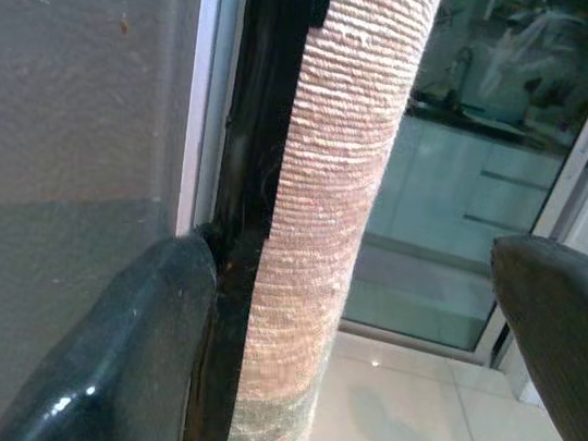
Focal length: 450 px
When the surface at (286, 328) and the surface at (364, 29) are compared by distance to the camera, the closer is the surface at (364, 29).
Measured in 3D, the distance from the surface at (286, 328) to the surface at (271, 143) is 0.050 m.
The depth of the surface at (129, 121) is 0.097 m.
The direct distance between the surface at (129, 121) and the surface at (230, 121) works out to 0.027 m.
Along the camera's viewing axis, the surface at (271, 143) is 0.086 m out.
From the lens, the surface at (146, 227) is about 0.106 m away.
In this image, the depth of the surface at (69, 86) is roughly 0.094 m.
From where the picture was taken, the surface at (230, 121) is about 0.085 m away.
